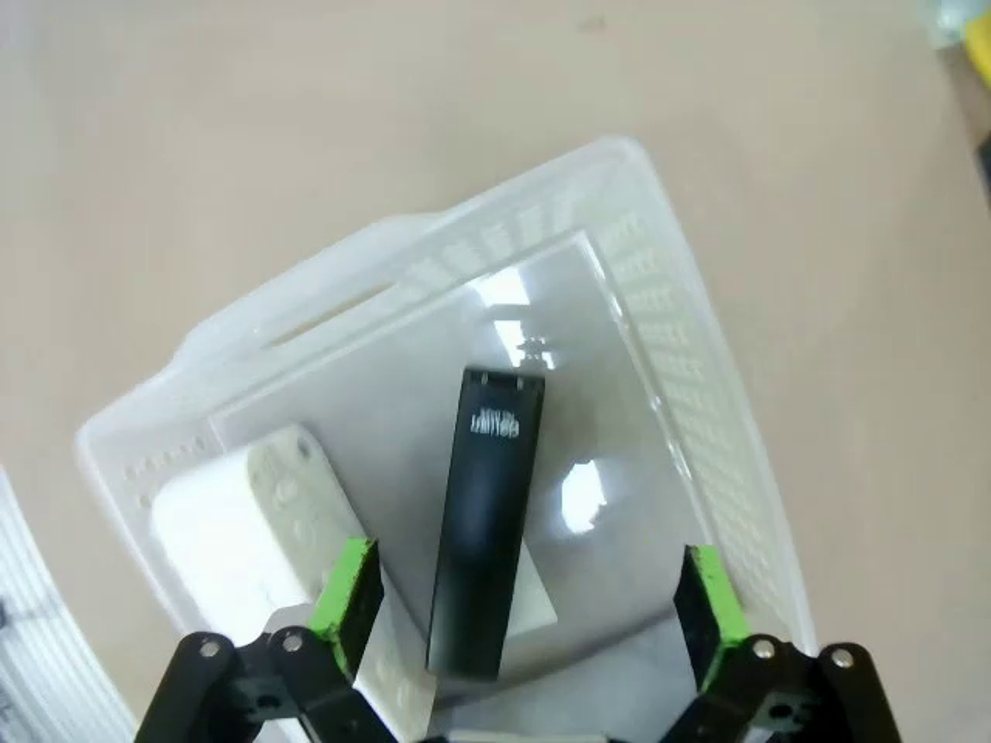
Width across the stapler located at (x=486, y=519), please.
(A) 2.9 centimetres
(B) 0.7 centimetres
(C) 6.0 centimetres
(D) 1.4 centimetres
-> (A)
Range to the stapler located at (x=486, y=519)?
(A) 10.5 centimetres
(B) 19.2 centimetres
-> (B)
